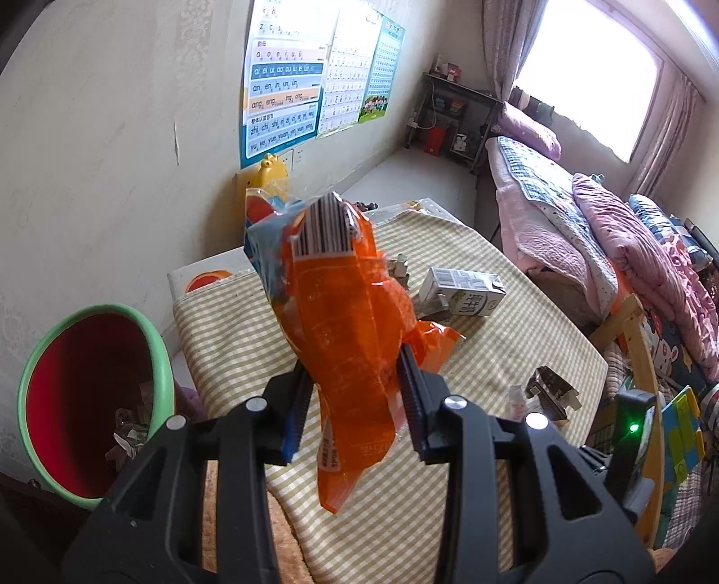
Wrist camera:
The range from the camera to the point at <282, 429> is seven centimetres.
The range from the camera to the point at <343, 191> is one hundred forty-three centimetres.
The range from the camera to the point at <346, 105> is one hundred centimetres.
